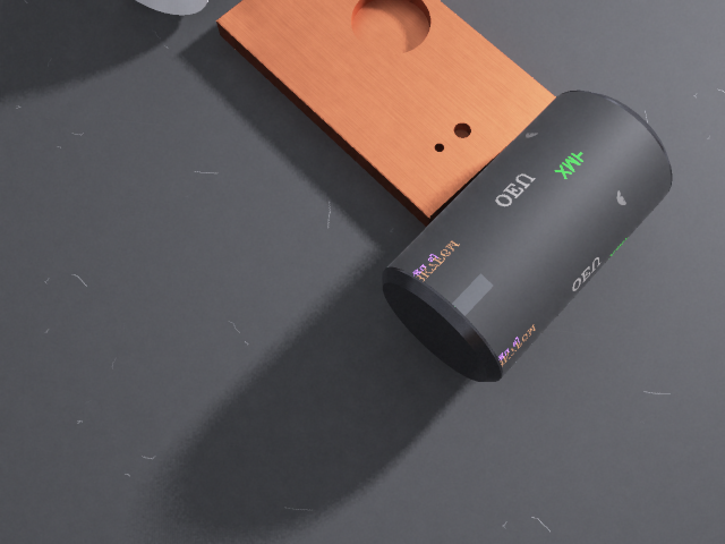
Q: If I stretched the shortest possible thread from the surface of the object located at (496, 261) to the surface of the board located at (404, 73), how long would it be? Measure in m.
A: 0.010 m
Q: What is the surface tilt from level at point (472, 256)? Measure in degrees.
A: 10 deg
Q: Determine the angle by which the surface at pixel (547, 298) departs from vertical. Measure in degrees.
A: 37 deg
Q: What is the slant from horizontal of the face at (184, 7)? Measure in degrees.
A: 90 deg
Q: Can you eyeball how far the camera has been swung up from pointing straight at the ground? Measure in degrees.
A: 19 deg
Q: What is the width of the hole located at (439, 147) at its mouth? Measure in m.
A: 0.005 m
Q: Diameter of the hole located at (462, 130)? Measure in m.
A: 0.008 m
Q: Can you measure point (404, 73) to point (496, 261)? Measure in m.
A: 0.134 m
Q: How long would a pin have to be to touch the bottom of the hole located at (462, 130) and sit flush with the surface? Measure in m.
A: 0.007 m
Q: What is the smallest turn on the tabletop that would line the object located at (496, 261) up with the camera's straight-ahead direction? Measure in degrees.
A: 44 deg
